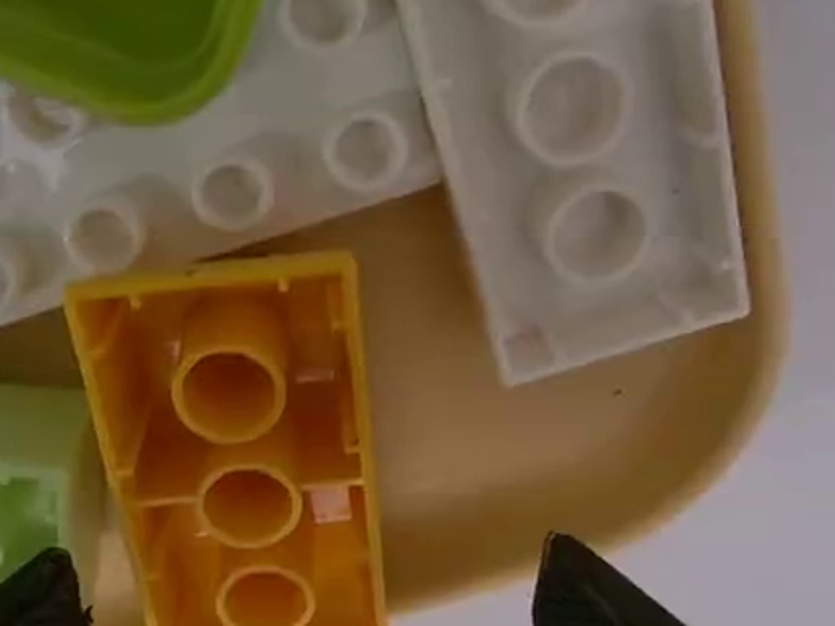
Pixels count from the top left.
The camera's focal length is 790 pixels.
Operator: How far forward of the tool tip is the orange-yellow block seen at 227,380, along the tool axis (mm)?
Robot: 13
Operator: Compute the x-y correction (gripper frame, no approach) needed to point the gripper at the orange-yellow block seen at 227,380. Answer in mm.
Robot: left 10 / up 21
